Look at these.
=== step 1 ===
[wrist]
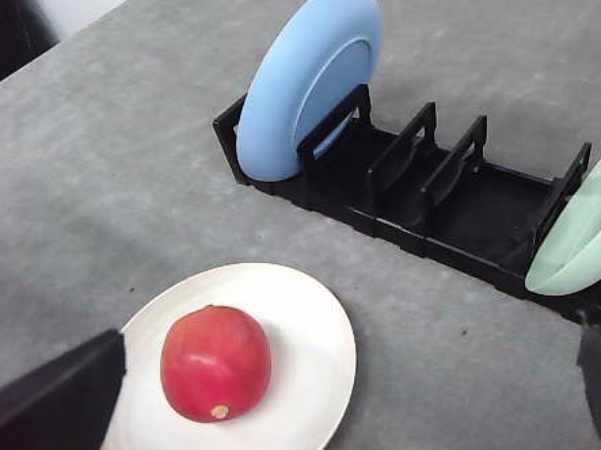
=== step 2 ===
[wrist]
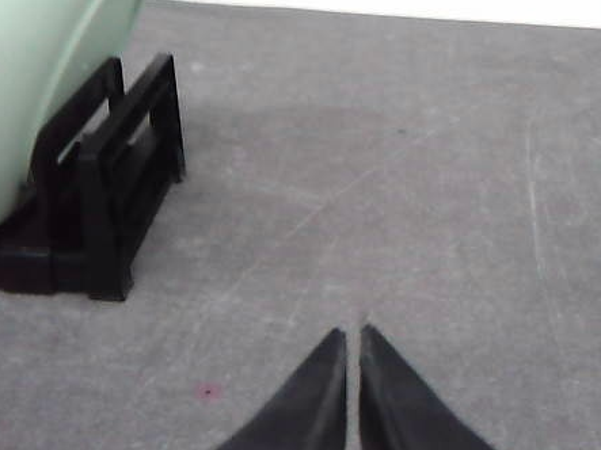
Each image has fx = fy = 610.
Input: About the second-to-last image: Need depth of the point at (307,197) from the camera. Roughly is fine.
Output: 0.58 meters
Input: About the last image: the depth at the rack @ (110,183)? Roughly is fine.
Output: 0.27 meters
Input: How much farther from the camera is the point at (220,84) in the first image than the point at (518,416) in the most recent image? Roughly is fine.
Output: 0.53 meters
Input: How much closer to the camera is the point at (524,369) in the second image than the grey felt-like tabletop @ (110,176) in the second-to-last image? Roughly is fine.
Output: 0.43 meters
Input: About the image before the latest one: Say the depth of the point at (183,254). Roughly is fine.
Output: 0.59 meters
